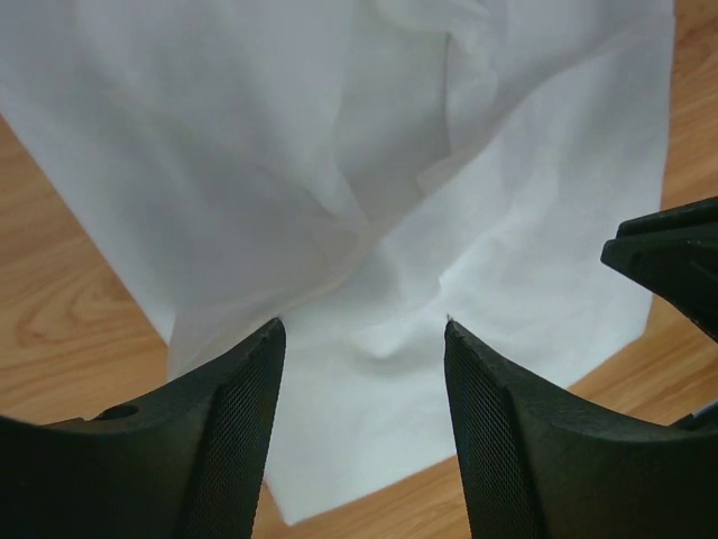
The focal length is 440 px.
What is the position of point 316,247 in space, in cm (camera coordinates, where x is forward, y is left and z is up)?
(19.0, 2.1, 1.1)

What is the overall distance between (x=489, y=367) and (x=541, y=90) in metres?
0.141

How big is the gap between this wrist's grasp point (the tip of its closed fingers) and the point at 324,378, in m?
0.063

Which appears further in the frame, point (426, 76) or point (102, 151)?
point (426, 76)

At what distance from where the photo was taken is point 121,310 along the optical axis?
174 mm

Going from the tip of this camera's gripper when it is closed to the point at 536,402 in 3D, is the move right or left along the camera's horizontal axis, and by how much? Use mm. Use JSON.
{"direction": "right", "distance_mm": 33}

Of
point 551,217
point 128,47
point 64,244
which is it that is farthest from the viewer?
point 551,217

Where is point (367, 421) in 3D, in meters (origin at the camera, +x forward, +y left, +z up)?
(0.223, 0.000, -0.076)

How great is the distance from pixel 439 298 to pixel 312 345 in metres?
0.067

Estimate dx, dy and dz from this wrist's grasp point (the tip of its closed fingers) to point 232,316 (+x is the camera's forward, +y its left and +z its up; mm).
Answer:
(19, 50, 4)

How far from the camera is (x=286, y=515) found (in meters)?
0.244

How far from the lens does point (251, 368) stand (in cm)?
10.5

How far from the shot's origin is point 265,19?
140 millimetres

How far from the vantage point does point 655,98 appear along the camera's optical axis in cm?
21.1

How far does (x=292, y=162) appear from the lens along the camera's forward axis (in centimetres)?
16.7

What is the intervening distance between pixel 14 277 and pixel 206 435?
0.421 ft

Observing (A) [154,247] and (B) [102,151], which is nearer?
(B) [102,151]

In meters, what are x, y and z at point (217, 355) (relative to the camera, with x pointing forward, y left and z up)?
(0.169, 0.058, -0.032)

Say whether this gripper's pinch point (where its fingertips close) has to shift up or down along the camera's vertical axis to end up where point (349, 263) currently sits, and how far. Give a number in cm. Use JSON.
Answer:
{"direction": "up", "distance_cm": 2.4}

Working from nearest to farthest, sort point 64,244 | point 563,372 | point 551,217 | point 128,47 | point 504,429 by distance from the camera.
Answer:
point 504,429
point 128,47
point 64,244
point 551,217
point 563,372

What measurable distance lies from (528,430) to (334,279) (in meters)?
0.109

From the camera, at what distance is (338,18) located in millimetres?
147

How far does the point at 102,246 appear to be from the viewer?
0.159m

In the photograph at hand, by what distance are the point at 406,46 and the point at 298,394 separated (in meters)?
0.153

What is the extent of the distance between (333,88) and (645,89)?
0.504 ft

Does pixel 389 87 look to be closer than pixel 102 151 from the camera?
No

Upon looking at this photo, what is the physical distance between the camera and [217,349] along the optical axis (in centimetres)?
16.8
